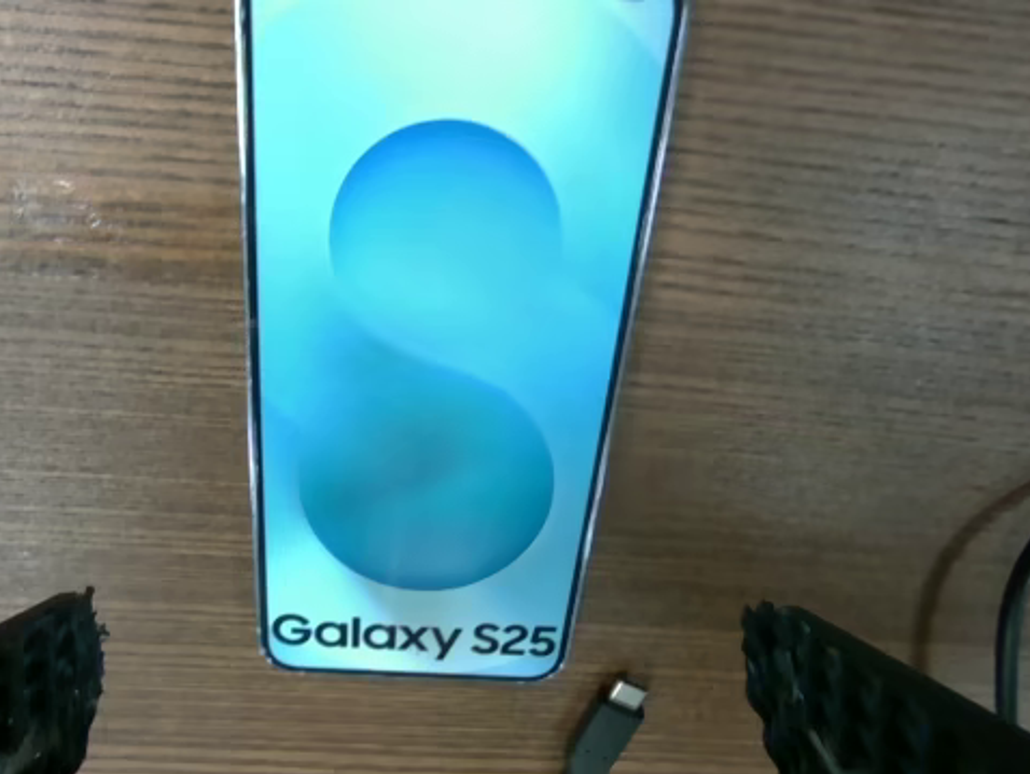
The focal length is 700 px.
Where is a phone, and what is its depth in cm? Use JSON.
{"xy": [453, 119], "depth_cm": 11.4}
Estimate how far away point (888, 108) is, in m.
0.125
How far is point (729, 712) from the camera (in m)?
0.182
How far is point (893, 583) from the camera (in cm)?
16.8
